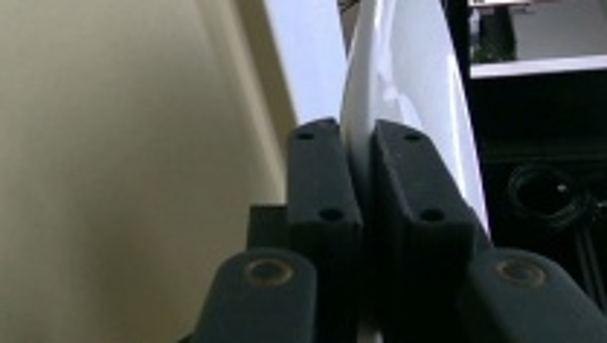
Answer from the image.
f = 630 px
[request] How far from the camera would you say the surface at (178, 170) is in cm?
[reply] 18.5
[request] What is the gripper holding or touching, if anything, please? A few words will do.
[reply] A glossy white object
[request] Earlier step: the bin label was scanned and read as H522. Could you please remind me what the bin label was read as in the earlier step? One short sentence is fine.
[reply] The bin label was read as H522.
[request] Compute the depth of the plate at (405, 79) in camera coordinates. (Unit: cm)
[reply] 20.9
[request] Tell me how far into the scene the surface at (553, 91) sits, measured from the camera. (Unit: cm)
[reply] 138.6
[request] Tell me the distance from the viewpoint to the surface at (132, 329). (Unit: cm)
[reply] 15.5
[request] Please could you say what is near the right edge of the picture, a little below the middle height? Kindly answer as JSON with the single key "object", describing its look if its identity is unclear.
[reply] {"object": "black round ring-shaped object"}
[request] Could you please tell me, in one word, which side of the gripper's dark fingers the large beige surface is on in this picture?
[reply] Left
